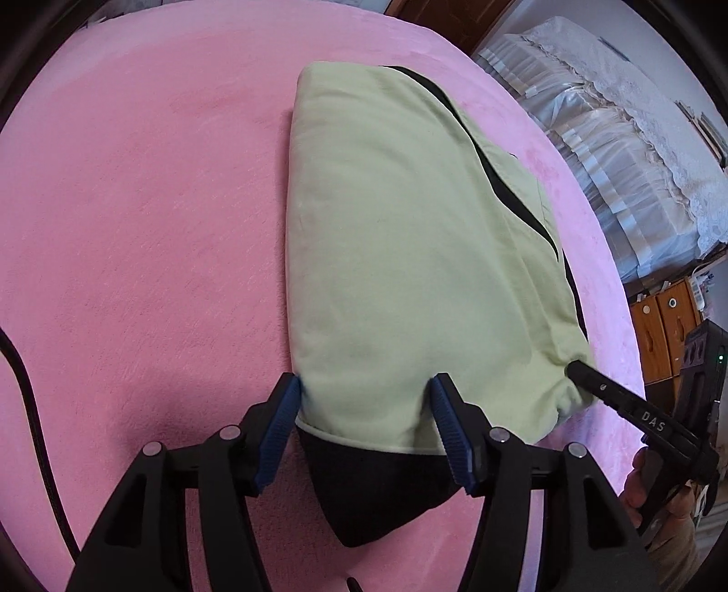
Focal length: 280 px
What depth would a depth sensor at the camera report for the spot at pixel (386,237)? Write numbers in words. Answer: fourteen centimetres
which one is more distant the spot at pixel (406,147) or the spot at pixel (256,446) Answer: the spot at pixel (406,147)
How far away does the spot at pixel (237,398) sit from the point where this was shot? Write numbers in words. Answer: thirteen centimetres
Tell me if the spot at pixel (355,548) is beyond 30 centimetres from the camera. Answer: no
Is the spot at pixel (133,423) further back in the scene than the spot at pixel (476,240)? Answer: no
